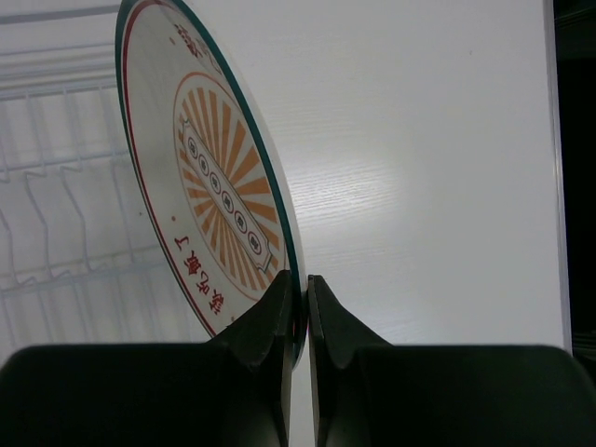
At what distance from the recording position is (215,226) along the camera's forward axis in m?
0.209

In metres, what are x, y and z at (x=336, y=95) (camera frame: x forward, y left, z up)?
(0.387, -0.034, 0.140)

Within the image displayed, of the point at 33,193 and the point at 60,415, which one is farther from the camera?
the point at 33,193

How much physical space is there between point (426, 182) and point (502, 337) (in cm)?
22.0

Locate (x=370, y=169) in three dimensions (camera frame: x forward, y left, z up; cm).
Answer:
(40.0, -7.1, 6.4)

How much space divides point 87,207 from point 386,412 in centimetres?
38.3

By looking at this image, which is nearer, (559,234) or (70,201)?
(70,201)

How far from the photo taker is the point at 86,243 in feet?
1.156

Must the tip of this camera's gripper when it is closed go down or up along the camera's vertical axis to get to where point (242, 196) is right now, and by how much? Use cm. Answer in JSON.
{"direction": "up", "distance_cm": 3.7}

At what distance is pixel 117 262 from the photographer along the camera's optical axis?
0.359 meters

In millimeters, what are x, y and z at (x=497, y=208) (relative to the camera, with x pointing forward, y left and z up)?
(434, -230, 24)

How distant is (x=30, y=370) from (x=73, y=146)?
37.7 cm

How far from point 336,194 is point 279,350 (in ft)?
1.034

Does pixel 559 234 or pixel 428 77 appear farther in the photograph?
pixel 559 234

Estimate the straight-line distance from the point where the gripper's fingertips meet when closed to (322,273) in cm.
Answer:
25.3

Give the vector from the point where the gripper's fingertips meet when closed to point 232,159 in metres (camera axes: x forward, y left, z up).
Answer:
(0.025, 0.032, 0.054)

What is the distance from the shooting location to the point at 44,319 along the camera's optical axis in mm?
351

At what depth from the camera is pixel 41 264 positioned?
34.6 cm

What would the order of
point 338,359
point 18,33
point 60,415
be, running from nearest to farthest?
point 60,415 < point 338,359 < point 18,33

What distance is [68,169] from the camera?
0.344 metres

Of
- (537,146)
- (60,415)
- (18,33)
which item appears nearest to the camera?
(60,415)

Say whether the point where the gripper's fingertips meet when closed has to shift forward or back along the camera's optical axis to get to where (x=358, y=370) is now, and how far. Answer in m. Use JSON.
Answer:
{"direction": "back", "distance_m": 0.106}

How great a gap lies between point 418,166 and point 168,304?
1.009 ft

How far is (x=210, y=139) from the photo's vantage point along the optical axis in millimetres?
183

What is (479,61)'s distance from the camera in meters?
0.414

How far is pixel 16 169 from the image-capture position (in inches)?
13.20

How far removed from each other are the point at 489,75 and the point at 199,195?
0.376 metres
